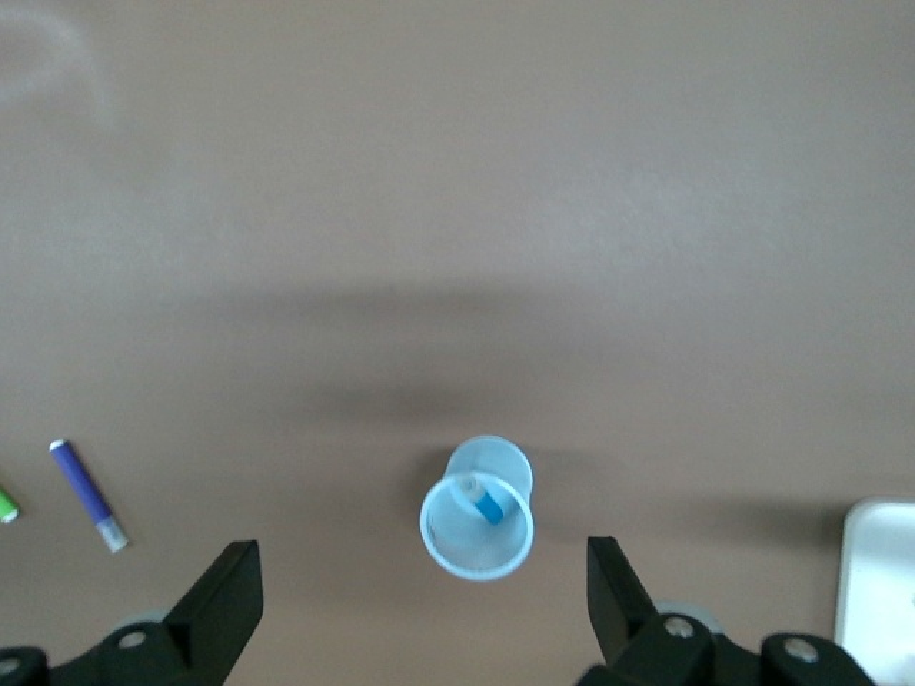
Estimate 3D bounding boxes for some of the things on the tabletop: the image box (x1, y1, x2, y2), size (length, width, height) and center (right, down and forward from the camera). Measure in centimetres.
light blue plastic cup: [420, 436, 535, 582], [9.5, 8.8, 9.1], [2.3, 13.9, 47.9] cm

